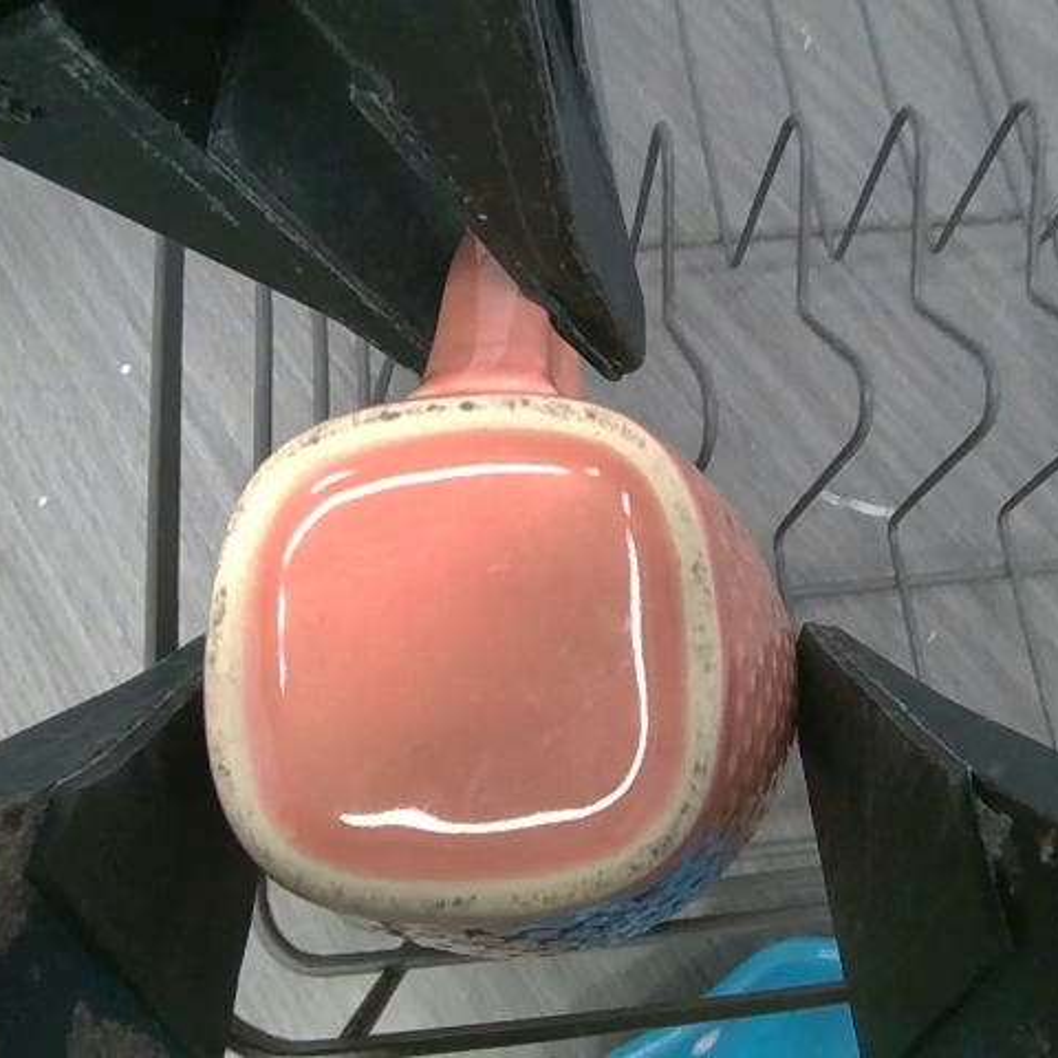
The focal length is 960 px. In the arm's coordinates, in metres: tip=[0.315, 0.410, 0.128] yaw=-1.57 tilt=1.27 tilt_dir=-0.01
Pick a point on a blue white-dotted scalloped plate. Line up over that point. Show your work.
Blue white-dotted scalloped plate: pixel (807, 959)
Where the gripper would land: (543, 639)
Error right in the image ≈ 0.065 m
Error up in the image ≈ -0.050 m
Image right, in the arm's axes = (cos(yaw), sin(yaw)) = (cos(-1.57), sin(-1.57)) = (0.001, -1.000)
Image up, in the arm's axes = (-sin(yaw), cos(yaw)) = (1.000, 0.001)
Move = error right * image right + error up * image up = 0.065 * (0.001, -1.000) + (-0.050) * (1.000, 0.001) = (-0.050, -0.065) m
New position = tip + move = (0.315, 0.410) + (-0.050, -0.065) = (0.265, 0.345) m
Length of the move = sqrt((-0.050)^2 + (-0.065)^2) = 0.082 m
Lined up before moving (within 0.02 m)? 0.082 >= 0.02, so no
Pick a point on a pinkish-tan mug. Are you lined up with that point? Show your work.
Pinkish-tan mug: pixel (501, 627)
Where the gripper would land: (543, 639)
Error right in the image ≈ -0.005 m
Error up in the image ≈ -0.017 m
Image right, in the arm's axes = (cos(yaw), sin(yaw)) = (cos(-1.57), sin(-1.57)) = (0.001, -1.000)
Image up, in the arm's axes = (-sin(yaw), cos(yaw)) = (1.000, 0.001)
Move = error right * image right + error up * image up = -0.005 * (0.001, -1.000) + (-0.017) * (1.000, 0.001) = (-0.017, 0.005) m
New position = tip + move = (0.315, 0.410) + (-0.017, 0.005) = (0.298, 0.415) m
Length of the move = sqrt((-0.017)^2 + 0.005^2) = 0.018 m
Lined up (within 0.02 m)? 0.018 < 0.02, so yes
